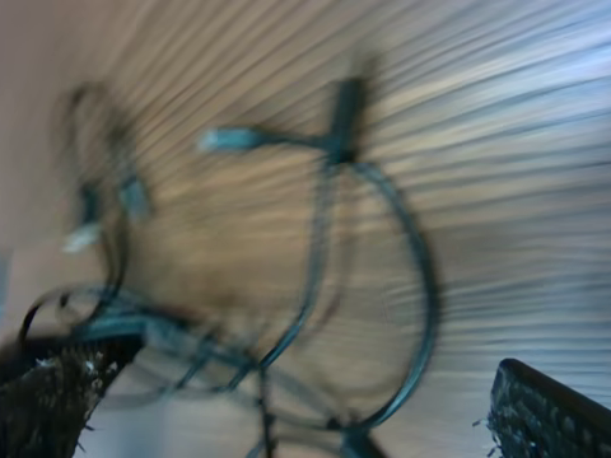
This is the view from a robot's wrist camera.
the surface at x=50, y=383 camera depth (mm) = 77
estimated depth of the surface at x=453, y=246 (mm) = 152
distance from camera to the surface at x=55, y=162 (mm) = 368
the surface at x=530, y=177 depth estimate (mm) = 131
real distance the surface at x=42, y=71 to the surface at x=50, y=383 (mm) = 351
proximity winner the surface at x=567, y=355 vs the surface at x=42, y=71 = surface at x=567, y=355
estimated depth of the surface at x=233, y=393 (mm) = 276
